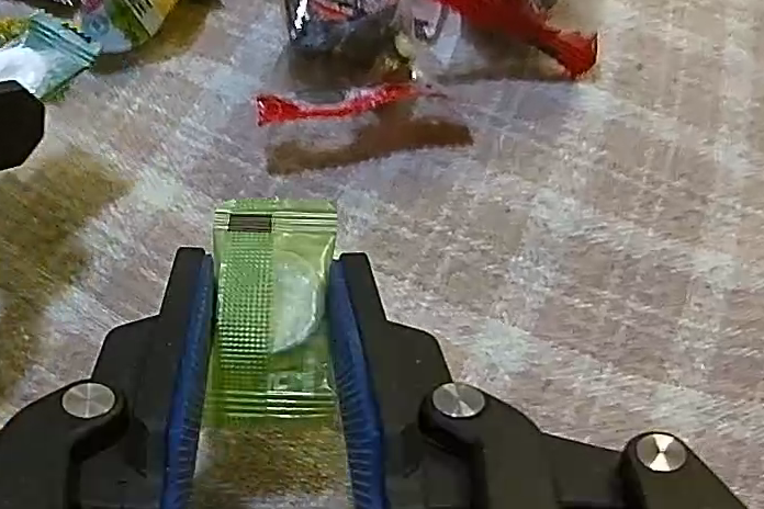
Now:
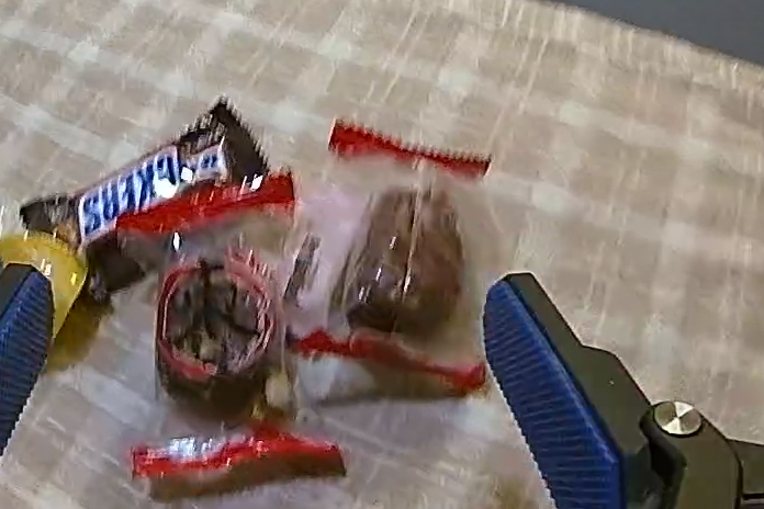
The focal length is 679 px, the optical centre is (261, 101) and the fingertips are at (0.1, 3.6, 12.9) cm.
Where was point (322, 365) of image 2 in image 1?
[443, 38]
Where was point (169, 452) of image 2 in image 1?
[298, 100]
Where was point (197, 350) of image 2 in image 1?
out of view
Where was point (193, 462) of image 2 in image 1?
[323, 112]
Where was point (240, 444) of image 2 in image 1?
[372, 95]
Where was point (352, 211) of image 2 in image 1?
out of view
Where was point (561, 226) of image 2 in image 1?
out of view
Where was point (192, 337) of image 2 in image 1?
out of view
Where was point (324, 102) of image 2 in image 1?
out of view
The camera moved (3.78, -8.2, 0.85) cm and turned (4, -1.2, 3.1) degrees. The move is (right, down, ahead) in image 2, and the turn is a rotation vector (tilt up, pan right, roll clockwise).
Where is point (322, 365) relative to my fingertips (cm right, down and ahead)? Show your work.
Match in image 1: (443, 38)
Lens distortion: large, but it has little effect on this depth
Without the rotation = (443, 38) rotated by (-4, 1.2, -3.1) degrees = (455, 75)
Parallax in y = 75 - 365 = -290 px
Pixels from centre = 75 - 101 = -26 px
Depth = (focal length · move down - pixels from centre · move ahead) / parallax = (679 · (-8.2) - (-26) · 0.85) / (-290) = (-5567.8 - (-22.1)) / (-290) = -5545.7 / (-290) = 19.1 cm
Right of the camera ≈ 1.8 cm
Down from the camera ≈ 7.9 cm
Offset = (right, down, depth) - fingertips = (1.8, 7.9, 19.1) - (0.1, 3.6, 12.9) = (1.7, 4.3, 6.2) cm
Is that point where the fingertips would close? no
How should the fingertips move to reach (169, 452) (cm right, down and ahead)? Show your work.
Match in image 1: (298, 100)
Lens distortion: too large to triangulate
Estimated depth ≈ 16.4 cm
Right of the camera ≈ -2.5 cm
Down from the camera ≈ 9.5 cm
Offset = (right, down, depth) - fingertips = (-2.5, 9.5, 16.4) - (0.1, 3.6, 12.9) = (-2.6, 5.9, 3.5) cm
Is that point where the fingertips would close? no
